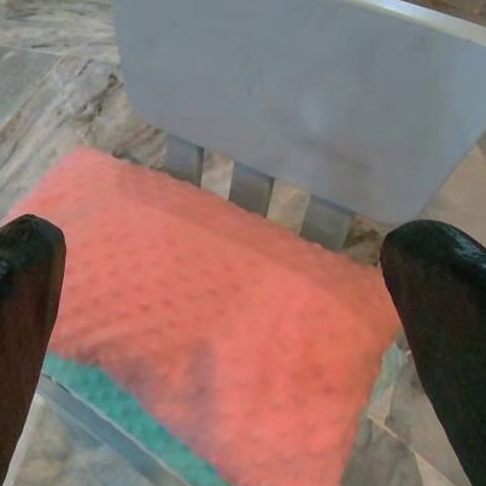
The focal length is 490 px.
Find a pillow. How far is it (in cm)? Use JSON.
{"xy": [221, 306], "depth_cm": 41.6}
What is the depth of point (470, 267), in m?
0.076
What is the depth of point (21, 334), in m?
0.079
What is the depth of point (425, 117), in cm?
38.7
